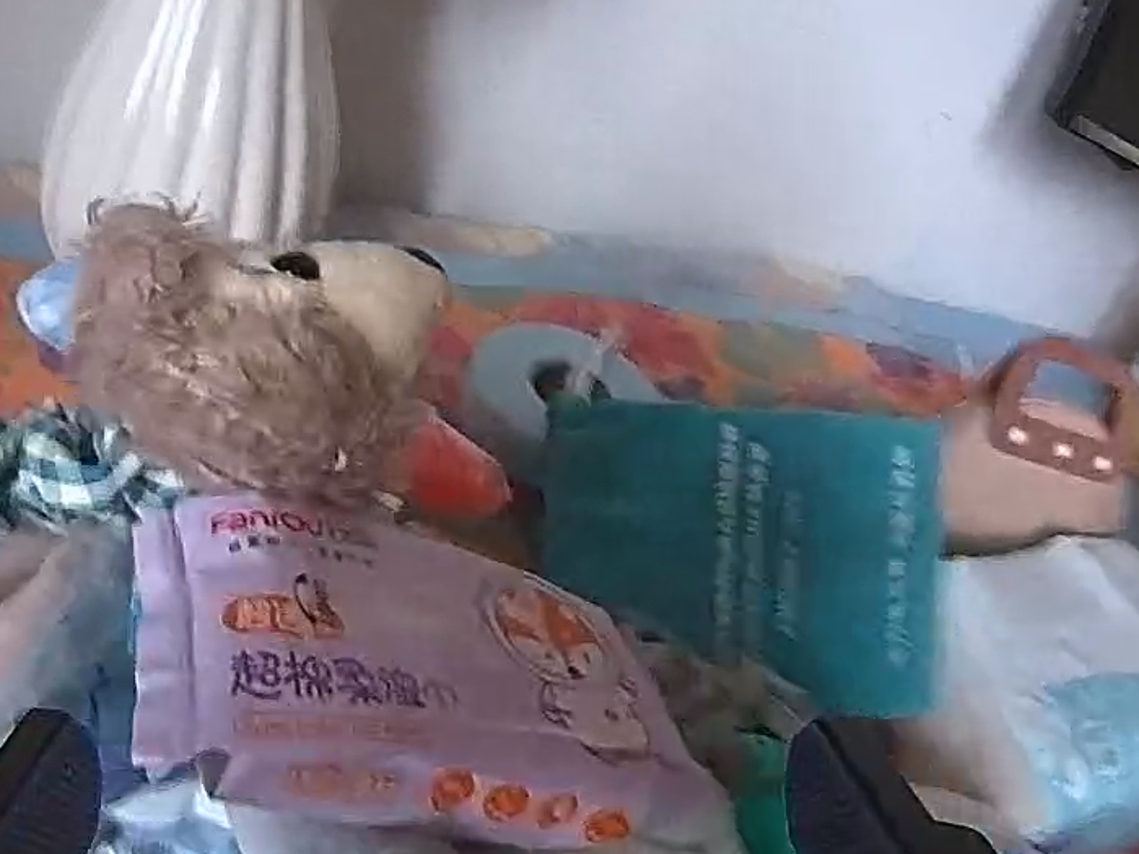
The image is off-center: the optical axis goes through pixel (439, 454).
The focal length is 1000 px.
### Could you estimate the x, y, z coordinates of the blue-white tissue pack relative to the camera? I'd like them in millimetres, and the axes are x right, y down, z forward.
(189, 71, 232)

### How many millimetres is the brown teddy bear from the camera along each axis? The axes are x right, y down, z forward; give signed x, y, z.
(-22, -11, 118)

